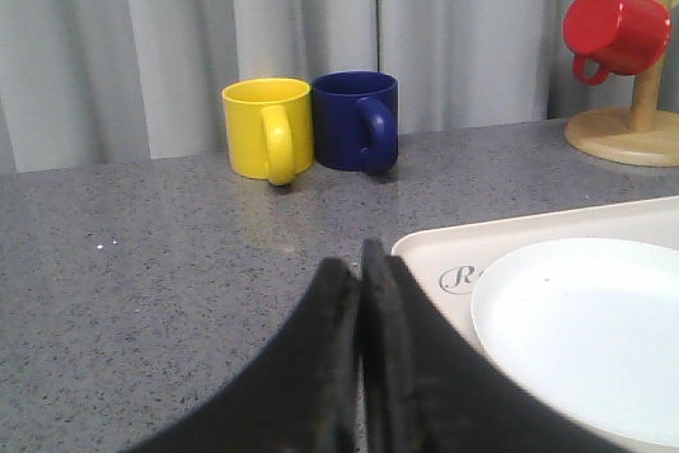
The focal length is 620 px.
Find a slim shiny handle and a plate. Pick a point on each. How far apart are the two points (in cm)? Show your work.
Slim shiny handle: at (274, 115), depth ≈ 57.9 cm
Plate: at (635, 337), depth ≈ 37.8 cm
Difference across the image ≈ 28.6 cm
Depth difference = 57.9 - 37.8 = 20.1 cm
Distance = sqrt(difference across the image^2 + depth difference^2) = sqrt(28.6^2 + 20.1^2) = 35.0 cm
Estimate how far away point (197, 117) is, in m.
0.679
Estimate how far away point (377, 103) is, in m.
0.589
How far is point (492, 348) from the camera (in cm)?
36.5
